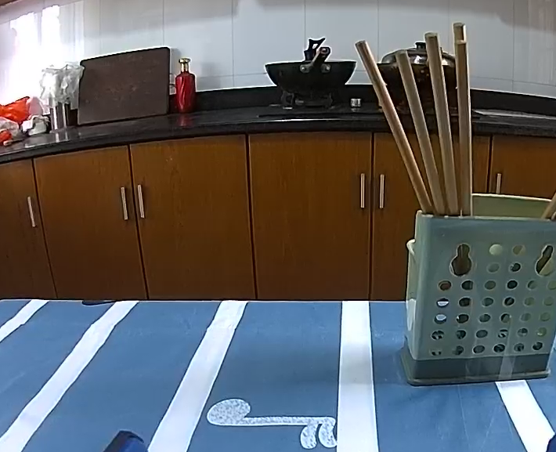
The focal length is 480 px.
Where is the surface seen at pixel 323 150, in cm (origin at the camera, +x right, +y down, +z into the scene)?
(13.6, -23.5, 146.5)

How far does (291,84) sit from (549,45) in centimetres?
120.0

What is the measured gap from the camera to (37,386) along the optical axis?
385 millimetres

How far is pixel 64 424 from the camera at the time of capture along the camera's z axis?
0.334m

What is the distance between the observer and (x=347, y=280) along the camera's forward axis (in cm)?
157.8

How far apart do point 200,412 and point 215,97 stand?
1.777 meters

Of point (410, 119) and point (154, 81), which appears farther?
point (154, 81)

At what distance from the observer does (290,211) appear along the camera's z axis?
1.524 m

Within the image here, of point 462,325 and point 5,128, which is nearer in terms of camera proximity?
point 462,325

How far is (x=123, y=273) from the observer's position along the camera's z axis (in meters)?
1.619

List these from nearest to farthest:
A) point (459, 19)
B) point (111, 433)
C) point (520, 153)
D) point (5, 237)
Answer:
point (111, 433) < point (520, 153) < point (5, 237) < point (459, 19)

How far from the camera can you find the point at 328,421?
329mm

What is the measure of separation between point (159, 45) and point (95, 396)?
6.151ft

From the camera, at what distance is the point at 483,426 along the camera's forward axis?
0.306 meters

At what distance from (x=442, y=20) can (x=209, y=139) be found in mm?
1136

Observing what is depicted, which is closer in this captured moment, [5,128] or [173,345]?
[173,345]

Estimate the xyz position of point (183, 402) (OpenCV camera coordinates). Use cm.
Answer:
(-7.9, 13.7, 36.2)

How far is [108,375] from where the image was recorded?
0.403 m

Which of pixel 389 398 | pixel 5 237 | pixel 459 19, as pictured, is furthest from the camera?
pixel 459 19

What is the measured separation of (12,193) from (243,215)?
865 mm

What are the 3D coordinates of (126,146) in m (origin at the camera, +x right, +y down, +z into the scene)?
(-0.491, -0.264, 1.494)

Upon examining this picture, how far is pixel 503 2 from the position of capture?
1789mm

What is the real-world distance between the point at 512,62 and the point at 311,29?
2.877 feet
